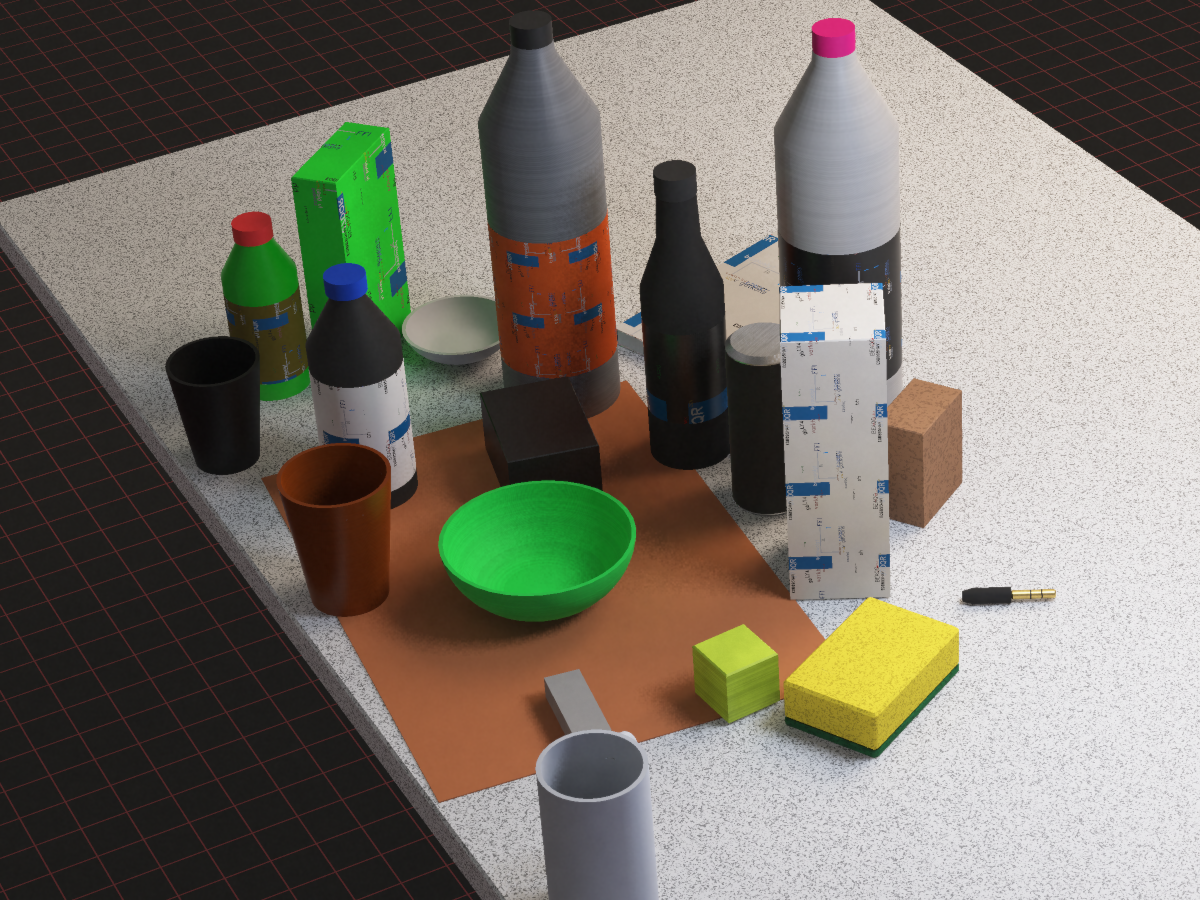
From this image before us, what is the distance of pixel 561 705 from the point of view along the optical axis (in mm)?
2036

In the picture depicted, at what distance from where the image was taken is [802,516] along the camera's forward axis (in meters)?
2.100

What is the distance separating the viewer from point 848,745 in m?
2.004

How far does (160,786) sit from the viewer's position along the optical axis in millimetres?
3081

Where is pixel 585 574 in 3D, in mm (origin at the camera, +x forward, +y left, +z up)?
(2173, 10, -86)

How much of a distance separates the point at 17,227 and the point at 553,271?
0.599m

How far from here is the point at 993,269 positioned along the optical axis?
8.157ft

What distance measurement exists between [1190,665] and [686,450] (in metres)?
0.414

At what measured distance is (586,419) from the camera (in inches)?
88.68

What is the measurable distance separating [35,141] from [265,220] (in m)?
1.977

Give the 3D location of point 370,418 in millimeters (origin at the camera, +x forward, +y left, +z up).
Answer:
(2216, 162, 22)

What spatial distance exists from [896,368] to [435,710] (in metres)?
0.460

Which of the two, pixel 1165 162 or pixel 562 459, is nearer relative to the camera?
pixel 562 459

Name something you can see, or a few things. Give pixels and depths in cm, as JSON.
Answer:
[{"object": "bottle", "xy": [683, 330], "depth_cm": 221.3}, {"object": "bowl", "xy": [538, 548], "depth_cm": 219.6}]

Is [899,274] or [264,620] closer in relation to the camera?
[899,274]

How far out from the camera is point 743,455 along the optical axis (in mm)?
2199

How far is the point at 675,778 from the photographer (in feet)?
6.540

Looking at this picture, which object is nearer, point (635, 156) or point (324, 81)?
point (635, 156)
